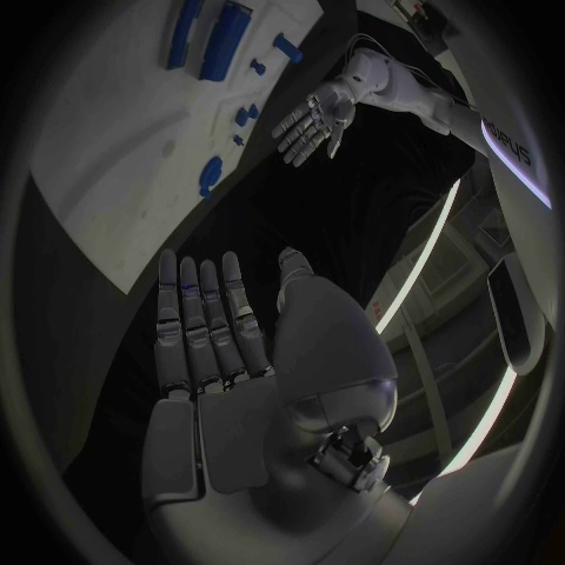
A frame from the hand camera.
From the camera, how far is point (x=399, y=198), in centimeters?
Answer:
93.8cm.
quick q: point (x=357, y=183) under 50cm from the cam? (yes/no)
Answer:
No.
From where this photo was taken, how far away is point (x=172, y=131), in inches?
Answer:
4.2in.
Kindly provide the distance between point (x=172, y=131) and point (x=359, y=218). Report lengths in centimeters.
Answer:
108.8cm.
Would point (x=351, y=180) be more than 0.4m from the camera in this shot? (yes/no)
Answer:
Yes.
